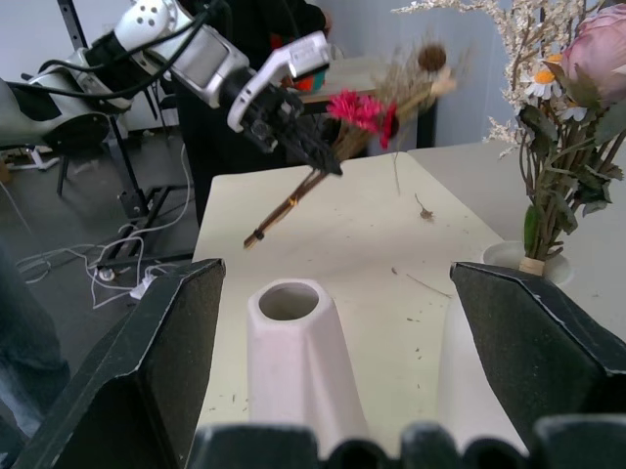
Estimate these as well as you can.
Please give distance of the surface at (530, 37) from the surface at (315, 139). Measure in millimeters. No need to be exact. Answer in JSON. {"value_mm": 211}
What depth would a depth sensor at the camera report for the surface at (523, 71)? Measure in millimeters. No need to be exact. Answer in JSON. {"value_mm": 188}
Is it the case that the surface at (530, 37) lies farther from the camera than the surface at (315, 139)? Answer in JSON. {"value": false}
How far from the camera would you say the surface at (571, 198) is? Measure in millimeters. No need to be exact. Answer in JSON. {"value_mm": 184}
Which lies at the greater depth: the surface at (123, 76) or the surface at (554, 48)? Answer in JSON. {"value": "surface at (123, 76)"}
